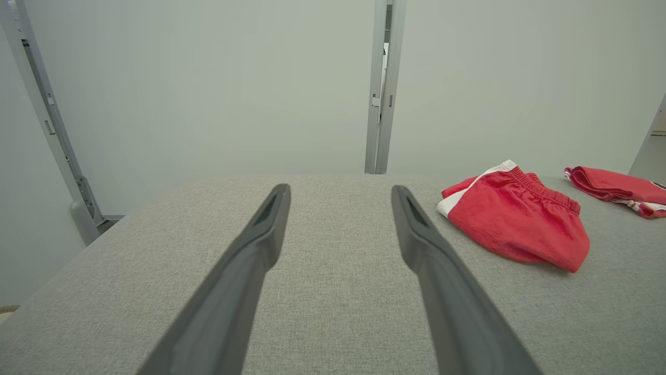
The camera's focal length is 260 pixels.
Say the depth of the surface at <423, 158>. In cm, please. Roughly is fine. 86
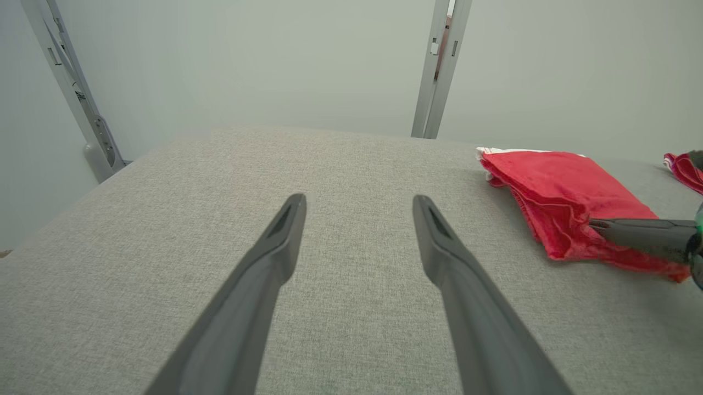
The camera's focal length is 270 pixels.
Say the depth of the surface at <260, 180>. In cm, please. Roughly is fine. 33
